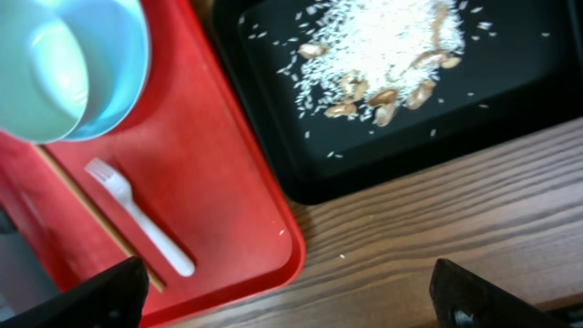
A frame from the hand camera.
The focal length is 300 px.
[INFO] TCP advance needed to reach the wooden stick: 21.5 centimetres
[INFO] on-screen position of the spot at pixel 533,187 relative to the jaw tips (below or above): above
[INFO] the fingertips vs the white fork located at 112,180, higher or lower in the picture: lower
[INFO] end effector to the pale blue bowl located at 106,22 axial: 22.7 centimetres
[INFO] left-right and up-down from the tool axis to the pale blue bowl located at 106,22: left by 17.0 centimetres, up by 7.7 centimetres
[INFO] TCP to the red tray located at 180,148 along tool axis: 20.5 centimetres
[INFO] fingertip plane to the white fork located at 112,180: 20.3 centimetres
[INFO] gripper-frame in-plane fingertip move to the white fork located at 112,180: left by 18.8 centimetres, down by 7.5 centimetres
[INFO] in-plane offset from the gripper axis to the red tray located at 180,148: left by 11.0 centimetres, down by 4.0 centimetres
